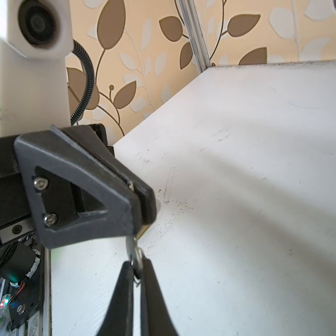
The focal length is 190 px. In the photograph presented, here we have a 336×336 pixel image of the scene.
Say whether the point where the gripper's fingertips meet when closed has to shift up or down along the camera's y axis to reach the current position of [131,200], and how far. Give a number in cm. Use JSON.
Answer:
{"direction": "up", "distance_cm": 3.6}

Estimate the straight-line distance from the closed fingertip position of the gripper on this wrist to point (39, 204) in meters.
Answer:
0.063

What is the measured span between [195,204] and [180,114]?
310 mm

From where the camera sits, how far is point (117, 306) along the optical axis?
0.208 ft

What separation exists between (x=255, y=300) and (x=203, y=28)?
74.1 centimetres

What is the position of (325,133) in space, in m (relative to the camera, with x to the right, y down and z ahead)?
(0.236, -0.051, 0.333)

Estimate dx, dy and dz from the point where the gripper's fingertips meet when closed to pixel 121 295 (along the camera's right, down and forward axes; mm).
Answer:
(0, -4, -26)

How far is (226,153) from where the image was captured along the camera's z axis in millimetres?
384

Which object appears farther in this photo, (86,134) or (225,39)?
(225,39)

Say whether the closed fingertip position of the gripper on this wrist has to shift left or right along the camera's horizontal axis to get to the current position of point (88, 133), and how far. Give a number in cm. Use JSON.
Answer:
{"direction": "left", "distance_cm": 3.3}

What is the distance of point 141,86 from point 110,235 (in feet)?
2.198

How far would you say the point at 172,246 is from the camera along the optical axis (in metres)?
0.294

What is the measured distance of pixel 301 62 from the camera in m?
0.505

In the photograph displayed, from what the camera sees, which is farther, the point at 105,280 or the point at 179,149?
the point at 179,149

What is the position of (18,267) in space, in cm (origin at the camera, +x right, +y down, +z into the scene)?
(-28.5, 17.8, 32.2)

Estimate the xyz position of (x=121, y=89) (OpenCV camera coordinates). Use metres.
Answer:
(-0.166, -0.262, 0.638)

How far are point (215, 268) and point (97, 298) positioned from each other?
18.3 cm

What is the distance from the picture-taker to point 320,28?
456 millimetres

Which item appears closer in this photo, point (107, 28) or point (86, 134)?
point (86, 134)

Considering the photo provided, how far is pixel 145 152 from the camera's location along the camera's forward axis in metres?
0.503

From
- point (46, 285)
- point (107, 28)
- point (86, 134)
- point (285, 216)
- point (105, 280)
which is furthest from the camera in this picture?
point (107, 28)

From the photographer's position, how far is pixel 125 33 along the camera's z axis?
581mm

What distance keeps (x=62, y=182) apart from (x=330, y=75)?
52.3cm

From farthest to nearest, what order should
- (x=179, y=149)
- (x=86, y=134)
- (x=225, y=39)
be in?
(x=225, y=39) > (x=179, y=149) > (x=86, y=134)

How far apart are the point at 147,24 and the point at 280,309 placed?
72.2cm

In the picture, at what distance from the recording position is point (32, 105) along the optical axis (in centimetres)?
10.6

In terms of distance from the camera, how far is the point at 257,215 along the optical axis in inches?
11.16
